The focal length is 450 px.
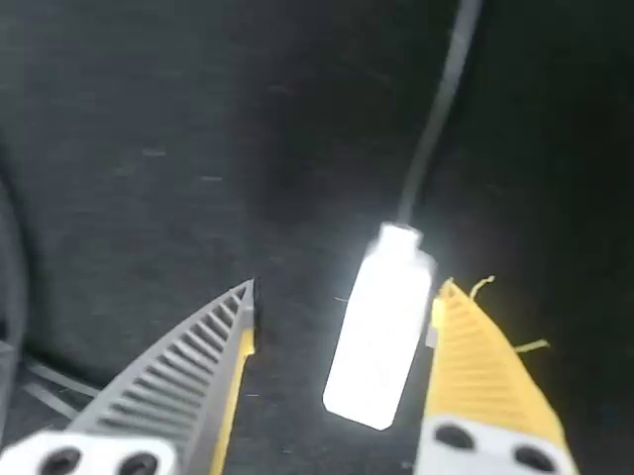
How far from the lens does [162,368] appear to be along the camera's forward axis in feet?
0.302

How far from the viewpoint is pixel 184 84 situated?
0.404 ft

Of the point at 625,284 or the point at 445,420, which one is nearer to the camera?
the point at 445,420

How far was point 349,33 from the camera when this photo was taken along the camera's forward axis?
120 mm

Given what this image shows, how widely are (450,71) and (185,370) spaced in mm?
102

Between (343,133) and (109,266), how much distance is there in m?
0.084

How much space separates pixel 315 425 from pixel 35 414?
0.101 m

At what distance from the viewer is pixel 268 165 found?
0.435ft

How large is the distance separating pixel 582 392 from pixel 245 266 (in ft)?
0.434

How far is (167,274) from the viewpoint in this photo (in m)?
0.145

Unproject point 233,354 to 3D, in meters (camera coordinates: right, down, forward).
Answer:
(-0.016, 0.028, 0.103)

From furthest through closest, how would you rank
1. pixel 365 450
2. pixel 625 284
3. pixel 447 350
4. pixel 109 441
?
pixel 365 450, pixel 625 284, pixel 447 350, pixel 109 441

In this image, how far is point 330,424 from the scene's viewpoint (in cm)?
17.1

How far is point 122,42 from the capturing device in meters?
0.119

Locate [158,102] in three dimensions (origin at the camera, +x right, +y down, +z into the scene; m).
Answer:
(-0.041, -0.035, 0.125)

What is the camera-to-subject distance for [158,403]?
8.5cm

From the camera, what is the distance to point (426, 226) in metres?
0.141

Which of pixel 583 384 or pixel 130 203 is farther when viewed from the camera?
pixel 583 384

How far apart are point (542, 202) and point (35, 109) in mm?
149

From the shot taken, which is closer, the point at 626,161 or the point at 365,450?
the point at 626,161

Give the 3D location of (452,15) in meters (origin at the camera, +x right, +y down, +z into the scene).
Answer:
(0.039, -0.056, 0.118)

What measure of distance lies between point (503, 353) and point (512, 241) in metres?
0.057

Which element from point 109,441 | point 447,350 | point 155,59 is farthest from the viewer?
point 155,59
